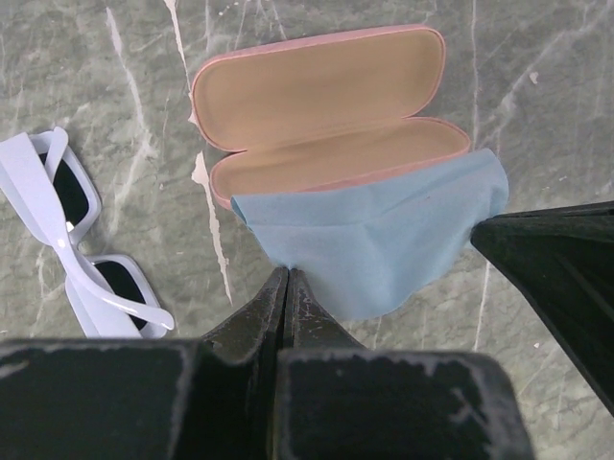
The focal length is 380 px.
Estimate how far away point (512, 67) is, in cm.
28.7
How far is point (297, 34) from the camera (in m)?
0.263
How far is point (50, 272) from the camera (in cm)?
23.1
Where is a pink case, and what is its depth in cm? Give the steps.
Location: (312, 112)
Edge pixels: (202, 134), (435, 93)
Apparent size = sqrt((435 - 202)^2 + (134 - 93)^2) = 237 px
Real size: about 15.8 cm
Depth = focal length * real size / apparent size = 380 * 15.8 / 237 = 25.3 cm
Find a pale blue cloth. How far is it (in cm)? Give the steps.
Location: (369, 243)
Edge pixels: (368, 184), (392, 311)
Apparent size = sqrt((392 - 368)^2 + (311 - 184)^2) = 129 px
Real size: about 5.6 cm
Depth = focal length * real size / apparent size = 380 * 5.6 / 129 = 16.5 cm
